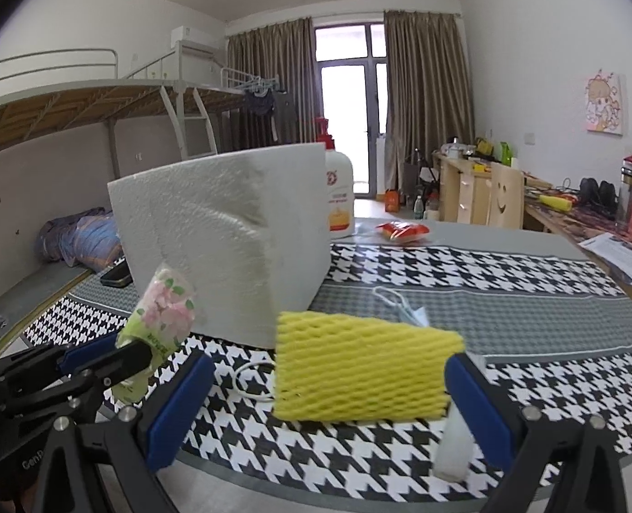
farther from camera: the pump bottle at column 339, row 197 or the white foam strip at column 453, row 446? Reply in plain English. It would be the pump bottle.
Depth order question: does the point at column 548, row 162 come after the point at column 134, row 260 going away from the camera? Yes.
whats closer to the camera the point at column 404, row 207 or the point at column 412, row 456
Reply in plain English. The point at column 412, row 456 is closest.
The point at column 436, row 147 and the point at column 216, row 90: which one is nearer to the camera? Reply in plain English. The point at column 216, row 90 is nearer.
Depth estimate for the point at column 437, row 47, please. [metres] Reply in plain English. It's about 2.55 meters away.
